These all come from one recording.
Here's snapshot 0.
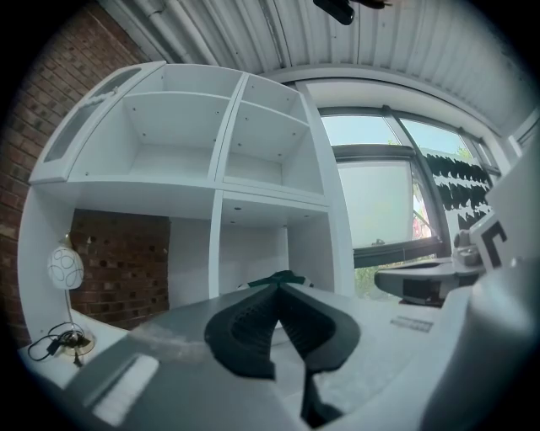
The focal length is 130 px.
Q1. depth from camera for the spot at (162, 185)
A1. 18.2 cm

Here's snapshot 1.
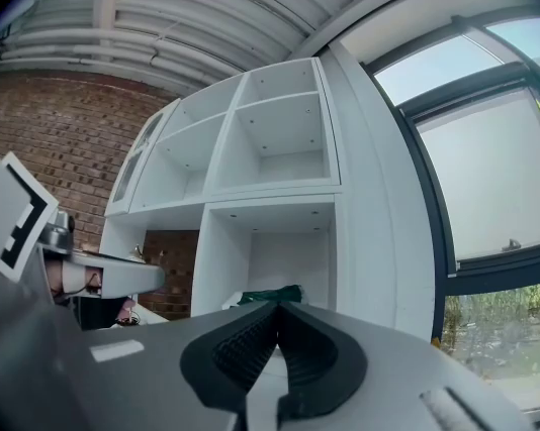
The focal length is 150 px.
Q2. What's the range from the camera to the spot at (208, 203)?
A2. 32.2 cm

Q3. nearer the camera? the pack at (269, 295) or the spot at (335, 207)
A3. the spot at (335, 207)

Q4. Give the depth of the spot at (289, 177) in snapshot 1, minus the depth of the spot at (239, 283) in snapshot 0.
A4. 16.0 cm

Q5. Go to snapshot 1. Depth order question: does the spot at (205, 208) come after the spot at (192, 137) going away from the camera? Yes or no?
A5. no

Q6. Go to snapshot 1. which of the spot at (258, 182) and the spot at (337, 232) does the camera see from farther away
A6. the spot at (258, 182)

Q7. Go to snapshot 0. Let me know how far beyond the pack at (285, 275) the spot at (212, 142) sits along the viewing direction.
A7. 13.0 cm

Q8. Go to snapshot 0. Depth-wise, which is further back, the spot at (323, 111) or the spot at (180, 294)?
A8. the spot at (323, 111)

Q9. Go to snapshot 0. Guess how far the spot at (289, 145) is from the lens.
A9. 48.4 cm

